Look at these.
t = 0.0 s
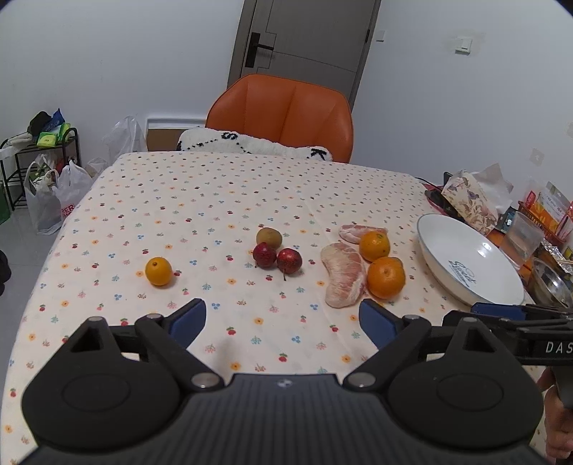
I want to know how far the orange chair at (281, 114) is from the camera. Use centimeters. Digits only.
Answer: 82.8
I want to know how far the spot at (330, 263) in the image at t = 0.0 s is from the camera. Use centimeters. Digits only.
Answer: 28.1
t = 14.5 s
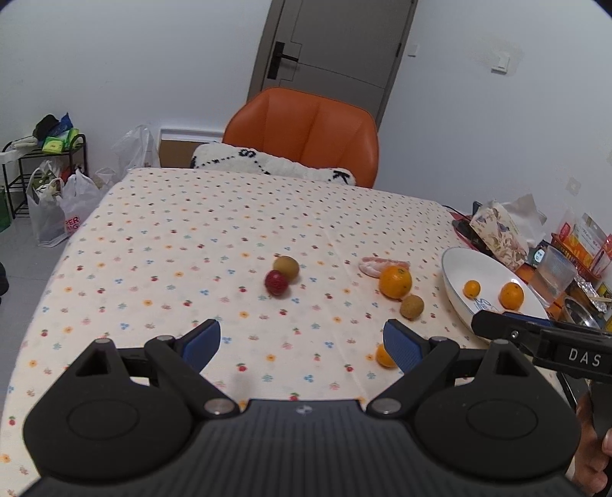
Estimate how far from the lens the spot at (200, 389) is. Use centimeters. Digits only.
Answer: 6.6
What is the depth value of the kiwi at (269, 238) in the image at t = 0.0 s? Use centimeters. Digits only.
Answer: 28.0
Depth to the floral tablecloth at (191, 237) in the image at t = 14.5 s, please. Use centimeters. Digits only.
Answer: 31.9
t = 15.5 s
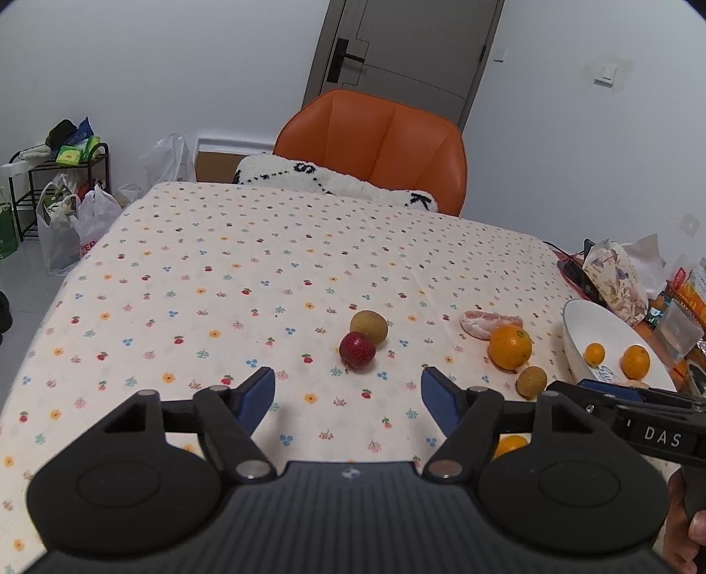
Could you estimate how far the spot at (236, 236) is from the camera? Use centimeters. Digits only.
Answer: 32.2
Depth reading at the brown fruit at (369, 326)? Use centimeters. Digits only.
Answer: 23.0
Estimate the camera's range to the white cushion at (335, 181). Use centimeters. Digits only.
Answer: 71.4
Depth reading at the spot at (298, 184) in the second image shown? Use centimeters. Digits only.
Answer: 53.7
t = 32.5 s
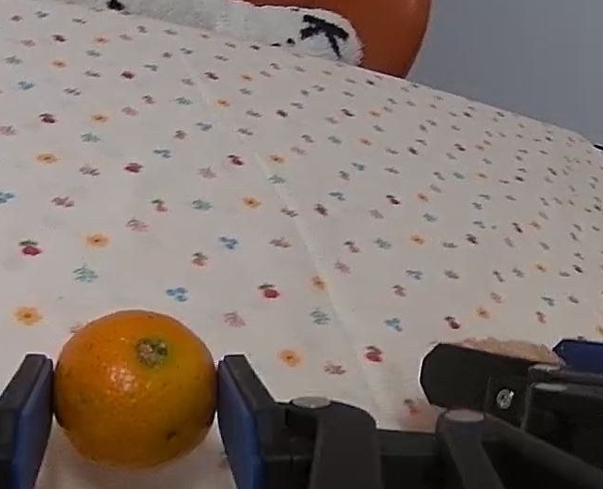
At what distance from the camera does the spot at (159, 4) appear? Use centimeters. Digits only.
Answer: 64.2
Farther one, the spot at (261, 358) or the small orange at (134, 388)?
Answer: spot at (261, 358)
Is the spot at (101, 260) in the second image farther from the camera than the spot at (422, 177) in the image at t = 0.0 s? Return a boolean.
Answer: False
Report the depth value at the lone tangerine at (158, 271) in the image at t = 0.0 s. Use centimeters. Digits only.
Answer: 21.2
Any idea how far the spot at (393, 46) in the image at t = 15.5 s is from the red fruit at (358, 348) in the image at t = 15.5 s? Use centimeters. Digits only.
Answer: 167.1
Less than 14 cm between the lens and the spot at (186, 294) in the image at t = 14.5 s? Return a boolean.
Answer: False
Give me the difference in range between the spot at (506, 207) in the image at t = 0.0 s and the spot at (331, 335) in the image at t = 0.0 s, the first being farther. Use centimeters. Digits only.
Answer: 22.7
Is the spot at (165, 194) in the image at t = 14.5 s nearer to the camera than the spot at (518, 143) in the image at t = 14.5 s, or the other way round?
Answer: spot at (165, 194) in the image at t = 14.5 s
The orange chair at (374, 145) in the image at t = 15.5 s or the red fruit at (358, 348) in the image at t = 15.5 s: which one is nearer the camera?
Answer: red fruit
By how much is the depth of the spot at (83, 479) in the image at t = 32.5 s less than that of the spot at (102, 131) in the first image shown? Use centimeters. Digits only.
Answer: 116.5
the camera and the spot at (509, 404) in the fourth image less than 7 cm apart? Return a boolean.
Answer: False
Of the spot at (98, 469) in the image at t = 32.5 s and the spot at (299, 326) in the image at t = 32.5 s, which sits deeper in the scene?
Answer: spot at (299, 326) in the image at t = 32.5 s
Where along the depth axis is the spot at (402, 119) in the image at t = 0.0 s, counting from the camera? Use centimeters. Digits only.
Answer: 127.8
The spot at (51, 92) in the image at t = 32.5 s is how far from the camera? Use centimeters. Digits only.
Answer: 30.7
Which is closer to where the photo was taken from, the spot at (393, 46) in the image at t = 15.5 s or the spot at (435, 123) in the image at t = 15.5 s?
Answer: spot at (435, 123) in the image at t = 15.5 s
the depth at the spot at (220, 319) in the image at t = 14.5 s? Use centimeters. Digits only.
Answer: 23.7
